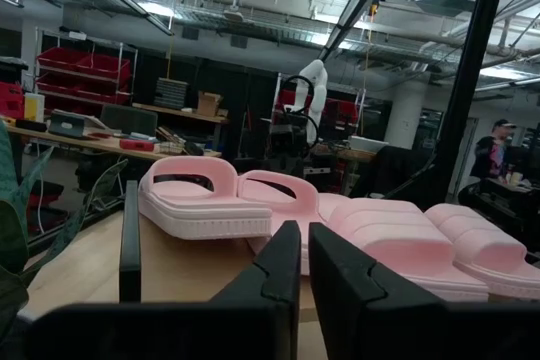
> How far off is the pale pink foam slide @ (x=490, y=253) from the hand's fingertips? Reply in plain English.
280mm from the fingertips.
